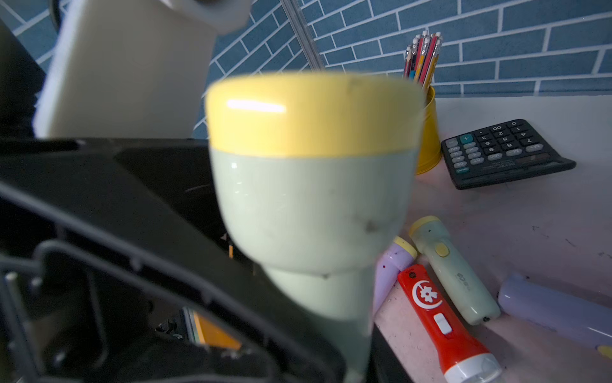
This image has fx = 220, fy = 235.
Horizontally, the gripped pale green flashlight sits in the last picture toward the right.
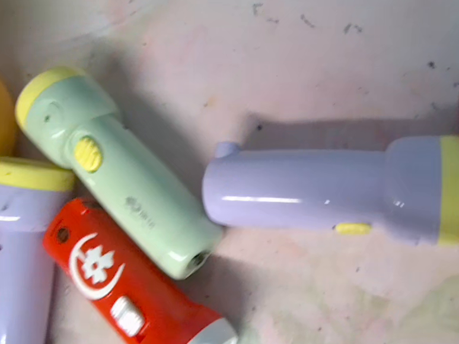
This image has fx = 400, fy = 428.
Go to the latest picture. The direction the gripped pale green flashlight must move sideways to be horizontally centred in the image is right.
